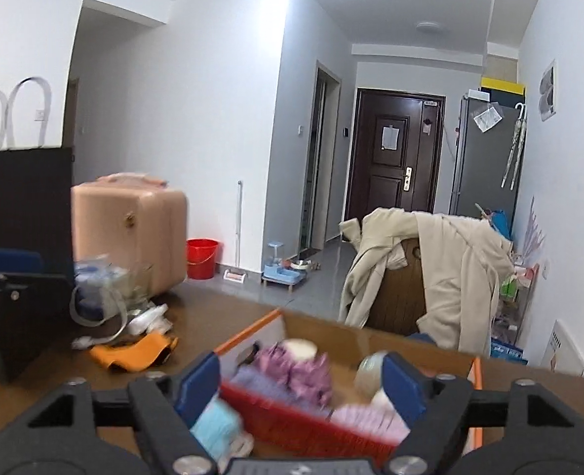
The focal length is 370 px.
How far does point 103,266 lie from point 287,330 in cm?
36.2

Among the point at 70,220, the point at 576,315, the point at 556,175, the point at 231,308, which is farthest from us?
the point at 556,175

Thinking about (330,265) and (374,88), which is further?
(374,88)

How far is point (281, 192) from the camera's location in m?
3.248

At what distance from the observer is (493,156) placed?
261.5cm

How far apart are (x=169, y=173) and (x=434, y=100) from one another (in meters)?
3.331

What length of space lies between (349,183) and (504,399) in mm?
4962

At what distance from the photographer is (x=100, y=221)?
2.263 feet

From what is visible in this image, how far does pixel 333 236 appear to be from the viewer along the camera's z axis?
488.7 centimetres

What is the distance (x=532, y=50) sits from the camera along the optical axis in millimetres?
2157

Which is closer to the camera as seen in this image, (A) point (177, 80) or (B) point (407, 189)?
(A) point (177, 80)

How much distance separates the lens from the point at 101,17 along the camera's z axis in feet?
10.442

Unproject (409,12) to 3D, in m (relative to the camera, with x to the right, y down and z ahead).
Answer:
(1.133, -2.267, 3.013)

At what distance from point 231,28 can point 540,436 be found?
135.73 inches

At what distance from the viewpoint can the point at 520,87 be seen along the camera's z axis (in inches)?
98.14

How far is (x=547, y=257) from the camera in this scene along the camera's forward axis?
154.8 cm

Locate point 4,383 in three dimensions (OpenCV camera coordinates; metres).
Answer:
(-0.425, 0.199, 0.381)

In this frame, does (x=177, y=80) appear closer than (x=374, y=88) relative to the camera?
Yes

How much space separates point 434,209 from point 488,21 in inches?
98.72

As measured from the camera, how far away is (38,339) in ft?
1.558

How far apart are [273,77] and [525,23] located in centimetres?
222.4

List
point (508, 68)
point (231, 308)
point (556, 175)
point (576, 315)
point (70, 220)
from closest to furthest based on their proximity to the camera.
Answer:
point (70, 220), point (231, 308), point (576, 315), point (556, 175), point (508, 68)

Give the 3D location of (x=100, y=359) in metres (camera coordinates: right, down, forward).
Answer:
(-0.292, 0.177, 0.481)
